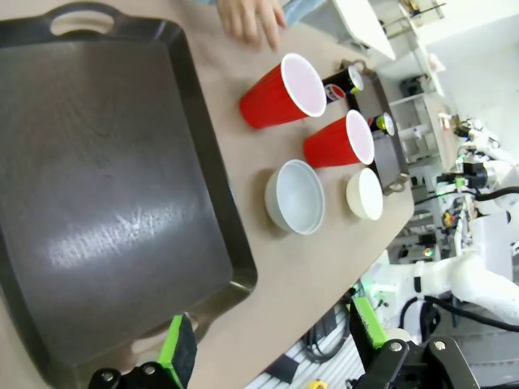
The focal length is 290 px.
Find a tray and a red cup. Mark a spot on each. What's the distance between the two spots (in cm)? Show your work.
Tray: pixel (123, 234), depth ≈ 29.7 cm
Red cup: pixel (289, 93), depth ≈ 36.2 cm
Gap across the image ≈ 25.6 cm
Depth gap = 36.2 − 29.7 = 6.5 cm
Total distance = √(gap across the image² + depth gap²) = √(25.6² + 6.5²) = 26.4 cm
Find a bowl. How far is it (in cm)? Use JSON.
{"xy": [294, 194], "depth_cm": 47.0}
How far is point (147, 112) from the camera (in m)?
0.340
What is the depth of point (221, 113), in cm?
41.8
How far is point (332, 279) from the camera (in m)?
0.536
